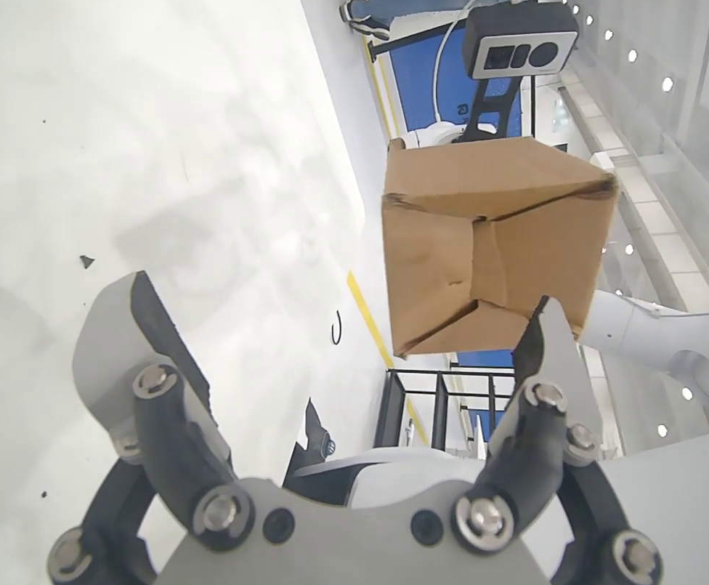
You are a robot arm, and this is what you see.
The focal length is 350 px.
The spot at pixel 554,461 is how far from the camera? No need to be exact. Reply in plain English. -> 7 cm from the camera.
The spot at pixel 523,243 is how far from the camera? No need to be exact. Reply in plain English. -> 14 cm from the camera.
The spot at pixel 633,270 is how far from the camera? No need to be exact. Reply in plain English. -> 435 cm from the camera.
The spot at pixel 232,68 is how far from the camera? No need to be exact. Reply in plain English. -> 32 cm from the camera.
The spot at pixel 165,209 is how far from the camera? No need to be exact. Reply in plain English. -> 25 cm from the camera.
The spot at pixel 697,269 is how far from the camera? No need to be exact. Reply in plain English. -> 370 cm from the camera.
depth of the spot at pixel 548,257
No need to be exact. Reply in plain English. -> Roughly 14 cm from the viewpoint.
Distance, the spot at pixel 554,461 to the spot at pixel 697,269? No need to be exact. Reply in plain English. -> Roughly 529 cm in a straight line.
